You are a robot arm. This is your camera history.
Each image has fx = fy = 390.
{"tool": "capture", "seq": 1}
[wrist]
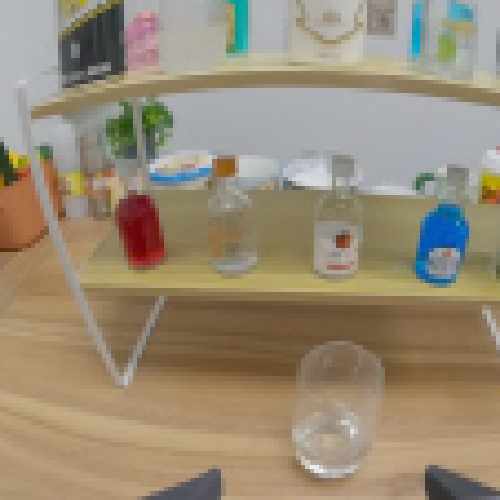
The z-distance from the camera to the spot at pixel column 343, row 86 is 214 millimeters.
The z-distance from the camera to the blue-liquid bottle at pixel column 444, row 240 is 274 millimeters.
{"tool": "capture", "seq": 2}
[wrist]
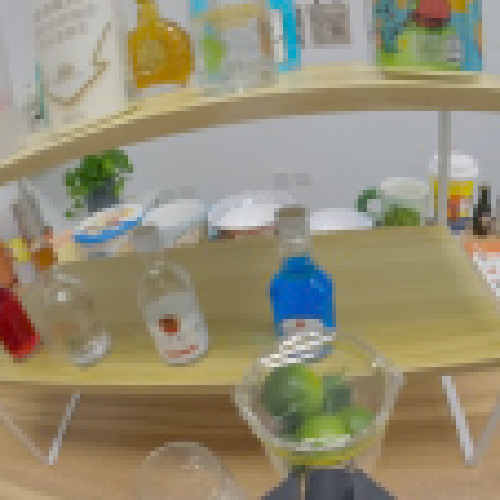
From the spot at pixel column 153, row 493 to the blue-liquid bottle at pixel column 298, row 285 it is 173 millimeters.
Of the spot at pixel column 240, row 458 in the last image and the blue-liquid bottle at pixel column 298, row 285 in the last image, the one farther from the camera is the spot at pixel column 240, row 458 in the last image.
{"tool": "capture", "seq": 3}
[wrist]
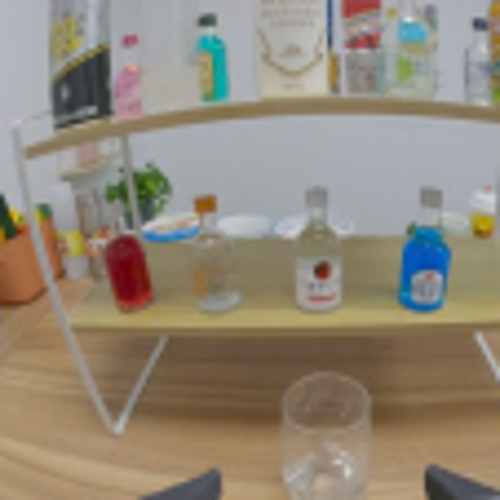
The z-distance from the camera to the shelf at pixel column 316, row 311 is 312 millimeters.
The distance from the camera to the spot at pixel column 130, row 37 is 360 millimeters.
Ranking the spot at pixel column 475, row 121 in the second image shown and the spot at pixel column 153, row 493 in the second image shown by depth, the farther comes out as the spot at pixel column 475, row 121 in the second image shown.
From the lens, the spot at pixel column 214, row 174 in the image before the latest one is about 2126 millimeters away.
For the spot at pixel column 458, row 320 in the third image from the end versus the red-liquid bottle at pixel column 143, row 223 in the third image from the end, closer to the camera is the red-liquid bottle at pixel column 143, row 223 in the third image from the end.
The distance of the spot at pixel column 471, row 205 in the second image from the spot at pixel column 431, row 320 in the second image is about 449 millimeters.
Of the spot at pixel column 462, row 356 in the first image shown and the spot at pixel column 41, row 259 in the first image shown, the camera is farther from the spot at pixel column 41, row 259 in the first image shown.
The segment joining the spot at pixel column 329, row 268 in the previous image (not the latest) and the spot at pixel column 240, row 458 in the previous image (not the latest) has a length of 212 millimeters.
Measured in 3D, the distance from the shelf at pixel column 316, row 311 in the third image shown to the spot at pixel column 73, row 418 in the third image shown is 354 millimeters.
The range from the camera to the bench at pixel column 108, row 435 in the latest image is 401 millimeters.
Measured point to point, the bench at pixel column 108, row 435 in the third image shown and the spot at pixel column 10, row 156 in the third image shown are 1106 millimeters apart.
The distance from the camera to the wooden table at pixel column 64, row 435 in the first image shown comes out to 371 millimeters.
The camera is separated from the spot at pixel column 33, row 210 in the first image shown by 729 millimeters.
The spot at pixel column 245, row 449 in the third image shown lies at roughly 370 millimeters from the camera.
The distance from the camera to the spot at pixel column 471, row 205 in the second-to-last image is 597 millimeters.
